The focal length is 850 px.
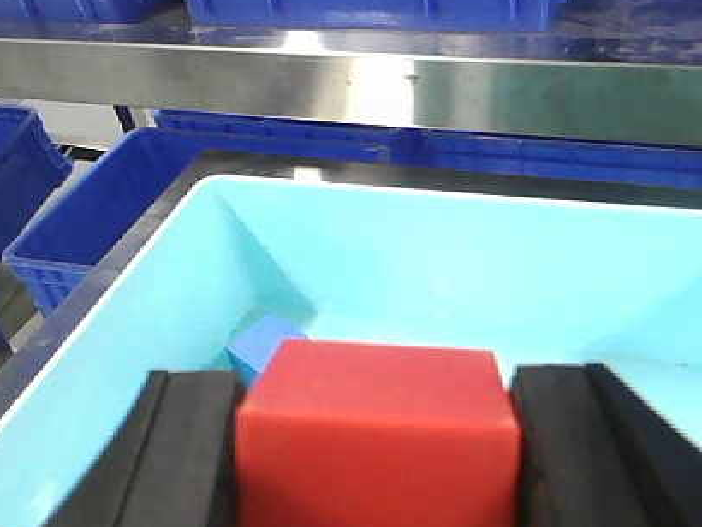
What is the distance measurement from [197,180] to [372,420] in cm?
60.6

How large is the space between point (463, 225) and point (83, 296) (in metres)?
0.282

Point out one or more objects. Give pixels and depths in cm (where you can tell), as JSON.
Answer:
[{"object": "small light blue block", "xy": [267, 346]}, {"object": "red cube", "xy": [379, 454], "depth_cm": 10.0}]

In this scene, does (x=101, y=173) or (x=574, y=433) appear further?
(x=101, y=173)

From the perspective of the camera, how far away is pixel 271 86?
0.637 m

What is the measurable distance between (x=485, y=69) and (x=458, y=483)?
0.489 metres

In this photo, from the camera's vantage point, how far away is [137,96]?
2.286 ft

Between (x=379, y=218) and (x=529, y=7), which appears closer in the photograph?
(x=379, y=218)

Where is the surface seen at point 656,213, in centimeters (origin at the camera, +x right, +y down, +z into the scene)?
(14.7, -2.4, 40.4)

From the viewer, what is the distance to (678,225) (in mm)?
404

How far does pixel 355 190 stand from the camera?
0.459 meters

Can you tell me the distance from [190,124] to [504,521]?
120.0cm

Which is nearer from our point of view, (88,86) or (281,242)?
(281,242)

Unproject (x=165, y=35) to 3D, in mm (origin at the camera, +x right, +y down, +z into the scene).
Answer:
(-150, -185, 676)

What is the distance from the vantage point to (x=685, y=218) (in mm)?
402

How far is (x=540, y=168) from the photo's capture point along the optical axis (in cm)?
106.5

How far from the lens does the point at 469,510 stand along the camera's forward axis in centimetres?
10.2

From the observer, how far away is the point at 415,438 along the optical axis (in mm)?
100
